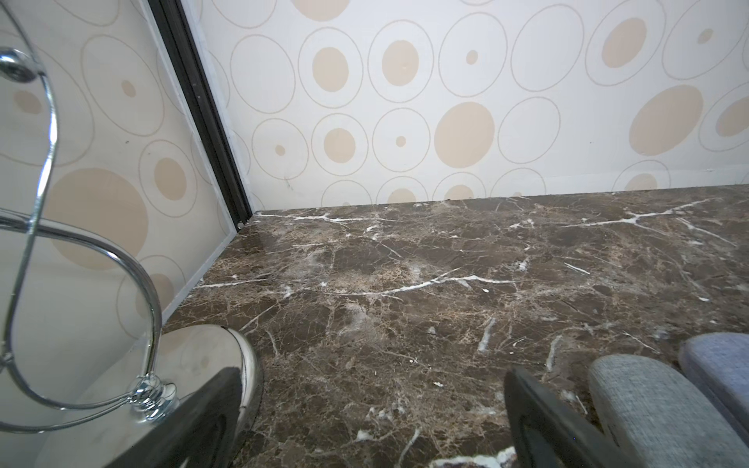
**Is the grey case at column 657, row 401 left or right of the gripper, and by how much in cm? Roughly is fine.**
17 centimeters right

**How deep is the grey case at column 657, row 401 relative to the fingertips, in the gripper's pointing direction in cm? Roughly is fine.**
4 centimeters

